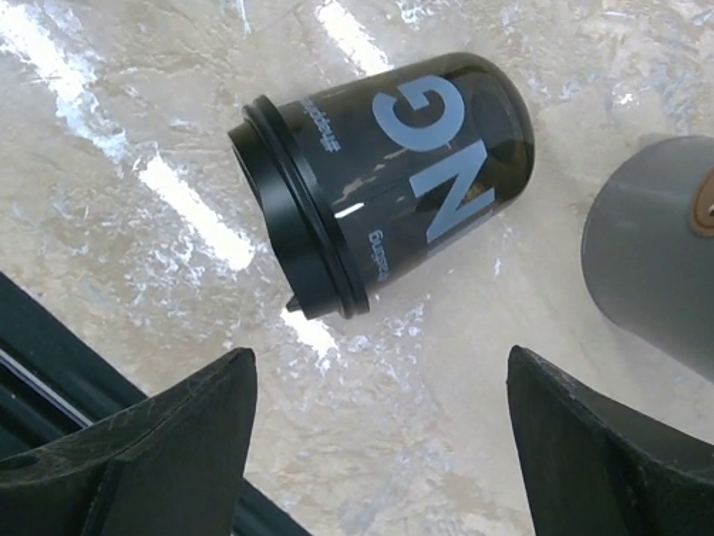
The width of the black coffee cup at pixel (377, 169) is 2.7 inches.
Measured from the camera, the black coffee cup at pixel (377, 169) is 7.4 inches away.
